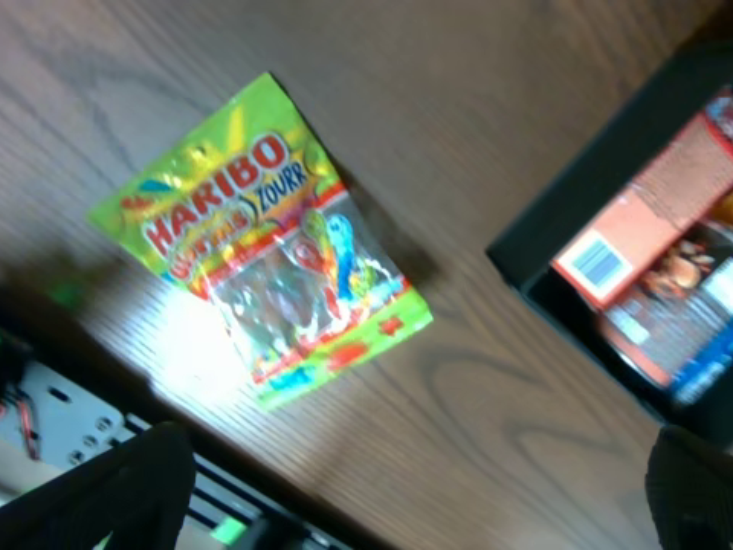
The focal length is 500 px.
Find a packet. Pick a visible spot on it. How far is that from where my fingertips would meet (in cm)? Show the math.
Where the fingertips would meet: pixel (411, 451), depth ~ 9.5 cm
Packet: pixel (234, 216), depth ~ 30.9 cm
Ahead = object depth - fingertip depth = 30.9 - 9.5 = 21.4 cm
Right of the fingertips ~ -11.3 cm
Down from the fingertips ~ -7.1 cm
Distance = sqrt(ahead**2 + right**2 + down**2) = sqrt(21.4**2 + (-11.3)**2 + (-7.1)**2) = 25.2 cm
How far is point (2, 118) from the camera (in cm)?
30.4
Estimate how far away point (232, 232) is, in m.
0.310
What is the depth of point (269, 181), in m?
0.313
